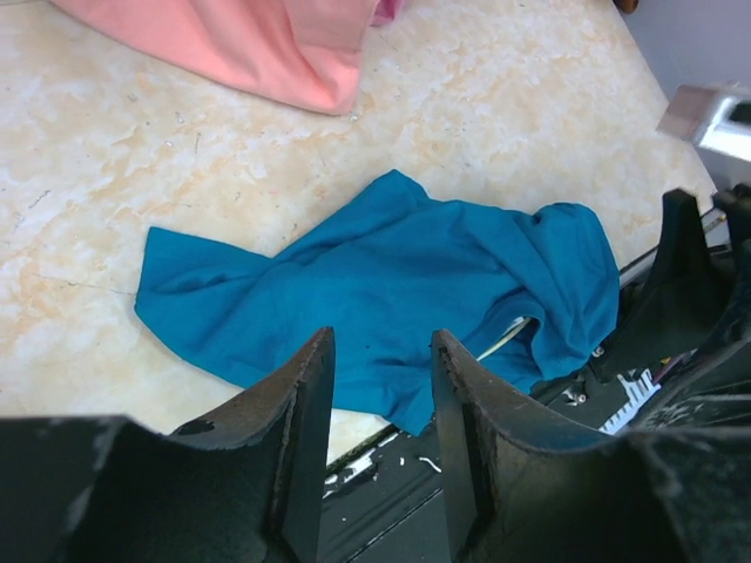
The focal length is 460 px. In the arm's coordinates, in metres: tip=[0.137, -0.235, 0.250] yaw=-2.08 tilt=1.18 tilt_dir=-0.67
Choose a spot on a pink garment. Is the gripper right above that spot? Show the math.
Pink garment: pixel (290, 52)
Going straight down, the gripper lands at: (281, 383)
Error right in the image ≈ -0.017 m
Error up in the image ≈ 0.277 m
Image right, in the arm's axes = (cos(yaw), sin(yaw)) = (cos(-2.08), sin(-2.08)) = (-0.487, -0.873)
Image up, in the arm's axes = (-sin(yaw), cos(yaw)) = (0.873, -0.487)
Move = error right * image right + error up * image up = -0.017 * (-0.487, -0.873) + 0.277 * (0.873, -0.487) = (0.250, -0.120) m
Target = tip + move = (0.137, -0.235) + (0.250, -0.120) = (0.387, -0.355) m
Length of the move = sqrt(0.250^2 + (-0.120)^2) = 0.277 m
Lined up (within 0.02 m)? 0.277 >= 0.02, so no
